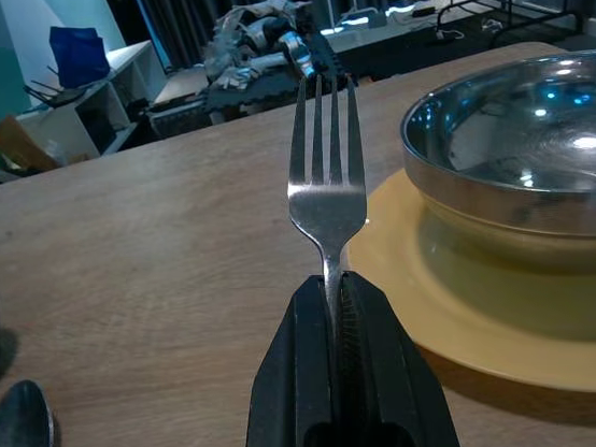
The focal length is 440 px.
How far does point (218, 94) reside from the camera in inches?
65.19

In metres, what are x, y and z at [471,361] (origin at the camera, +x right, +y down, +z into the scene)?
(0.069, 0.055, 0.175)

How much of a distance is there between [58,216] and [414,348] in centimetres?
46.2

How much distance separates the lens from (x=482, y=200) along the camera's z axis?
0.178 m

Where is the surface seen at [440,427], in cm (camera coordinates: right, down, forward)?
(2.2, 3.1, 6.7)

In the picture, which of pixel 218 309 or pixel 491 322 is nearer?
pixel 491 322

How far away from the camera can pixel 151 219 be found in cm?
39.1

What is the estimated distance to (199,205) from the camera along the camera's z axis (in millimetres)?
389

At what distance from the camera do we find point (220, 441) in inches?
7.42

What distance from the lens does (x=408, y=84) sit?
506 mm

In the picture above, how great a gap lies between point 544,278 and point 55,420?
25.1 cm

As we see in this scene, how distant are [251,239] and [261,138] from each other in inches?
7.97

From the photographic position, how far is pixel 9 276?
0.369 meters

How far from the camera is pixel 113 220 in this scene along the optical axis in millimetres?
410

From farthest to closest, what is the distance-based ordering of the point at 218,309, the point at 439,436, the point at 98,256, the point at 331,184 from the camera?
the point at 98,256 > the point at 218,309 > the point at 331,184 > the point at 439,436

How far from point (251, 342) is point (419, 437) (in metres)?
0.178

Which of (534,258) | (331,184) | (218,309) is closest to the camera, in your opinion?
(331,184)

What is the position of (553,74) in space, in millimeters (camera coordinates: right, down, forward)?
(139, -81, 245)

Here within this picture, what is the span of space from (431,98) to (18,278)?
0.350 m

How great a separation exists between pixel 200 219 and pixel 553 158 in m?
0.255

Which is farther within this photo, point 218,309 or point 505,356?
point 218,309

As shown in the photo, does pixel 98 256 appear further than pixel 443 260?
Yes

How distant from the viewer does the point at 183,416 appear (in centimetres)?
20.4
